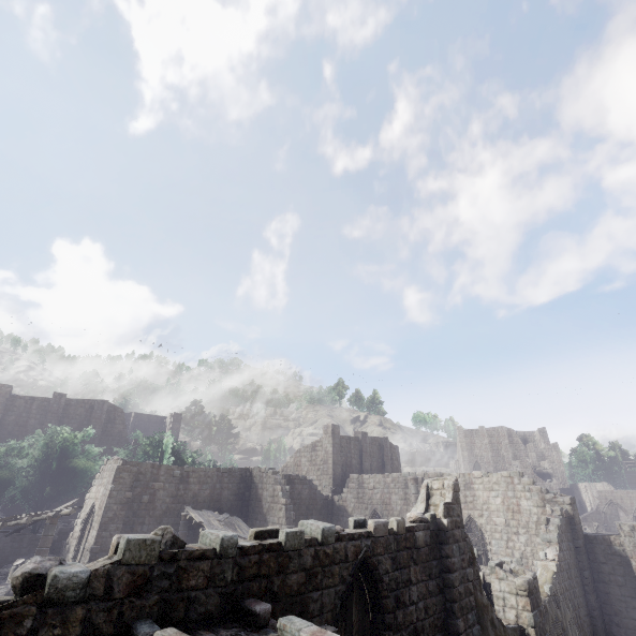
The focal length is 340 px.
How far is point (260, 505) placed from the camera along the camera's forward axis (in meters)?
25.6

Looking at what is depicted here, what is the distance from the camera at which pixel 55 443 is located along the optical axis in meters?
30.8

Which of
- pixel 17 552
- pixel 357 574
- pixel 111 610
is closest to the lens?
pixel 111 610

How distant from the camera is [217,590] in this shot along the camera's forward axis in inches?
220

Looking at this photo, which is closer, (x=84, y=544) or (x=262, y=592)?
(x=262, y=592)

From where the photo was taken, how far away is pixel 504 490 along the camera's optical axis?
22764 millimetres

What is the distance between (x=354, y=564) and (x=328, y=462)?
92.8ft

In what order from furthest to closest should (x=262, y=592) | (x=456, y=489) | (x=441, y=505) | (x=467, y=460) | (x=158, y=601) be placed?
(x=467, y=460) → (x=456, y=489) → (x=441, y=505) → (x=262, y=592) → (x=158, y=601)

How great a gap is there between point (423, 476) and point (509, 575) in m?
14.0

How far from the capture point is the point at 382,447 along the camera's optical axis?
135 ft

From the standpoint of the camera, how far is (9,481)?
27512 mm

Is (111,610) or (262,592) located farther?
(262,592)

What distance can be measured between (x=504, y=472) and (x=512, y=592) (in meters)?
11.4

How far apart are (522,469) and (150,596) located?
80533mm

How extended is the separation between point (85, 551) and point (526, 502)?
27.3 meters

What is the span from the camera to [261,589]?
6129 millimetres

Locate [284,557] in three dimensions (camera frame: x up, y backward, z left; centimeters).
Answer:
(-482, -664, 65)

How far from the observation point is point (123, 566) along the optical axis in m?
4.91

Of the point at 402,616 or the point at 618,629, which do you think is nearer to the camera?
the point at 402,616

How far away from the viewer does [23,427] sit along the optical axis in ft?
119

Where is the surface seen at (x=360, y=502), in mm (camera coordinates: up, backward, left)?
(-16923, -30253, -3898)

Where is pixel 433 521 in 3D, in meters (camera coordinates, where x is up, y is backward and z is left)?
(-6.50, -10.51, -3.65)

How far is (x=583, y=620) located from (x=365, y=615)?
1743 cm
